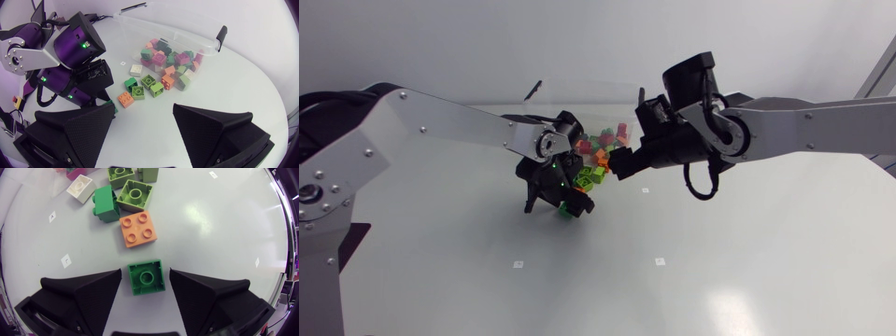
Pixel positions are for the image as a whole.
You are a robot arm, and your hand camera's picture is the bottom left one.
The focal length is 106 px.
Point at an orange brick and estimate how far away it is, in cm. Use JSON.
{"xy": [138, 229], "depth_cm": 10.3}
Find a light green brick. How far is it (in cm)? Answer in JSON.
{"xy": [134, 195], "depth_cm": 11.4}
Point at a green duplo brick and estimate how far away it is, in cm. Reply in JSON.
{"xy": [146, 276], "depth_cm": 10.6}
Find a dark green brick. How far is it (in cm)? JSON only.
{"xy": [106, 203], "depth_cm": 9.3}
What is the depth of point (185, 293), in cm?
6.9
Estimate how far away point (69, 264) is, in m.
0.118
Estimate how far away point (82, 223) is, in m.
0.123
